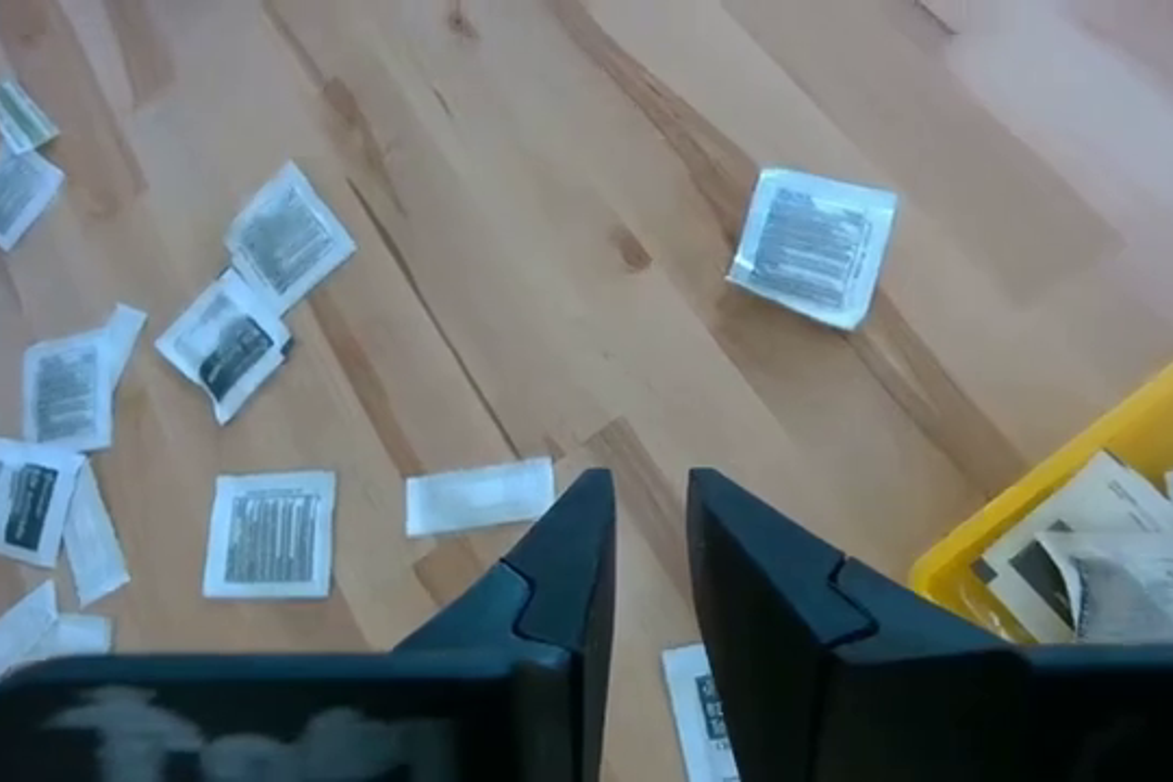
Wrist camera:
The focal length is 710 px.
At what distance from the camera does the yellow bin appear? Report lengths in mm.
210 millimetres
How far should the jaws open to grab the single packet? Report lengths in mm.
52 millimetres
